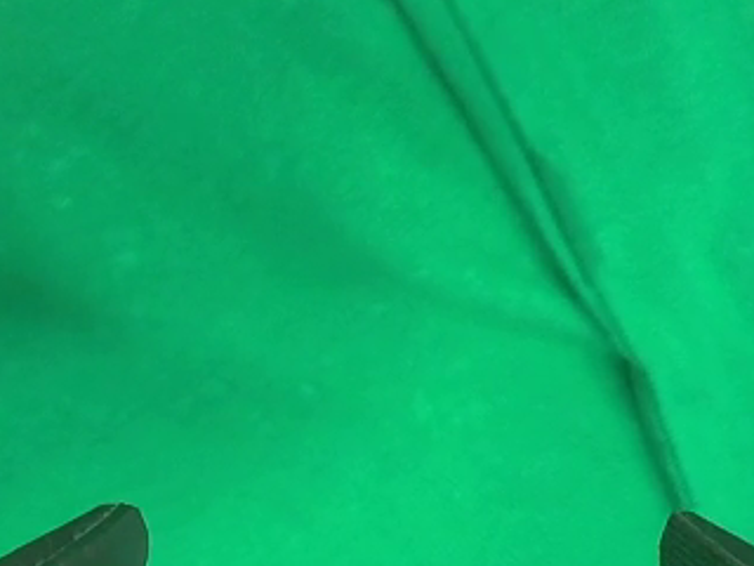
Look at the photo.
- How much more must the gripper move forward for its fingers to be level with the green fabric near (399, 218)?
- 2.7 inches
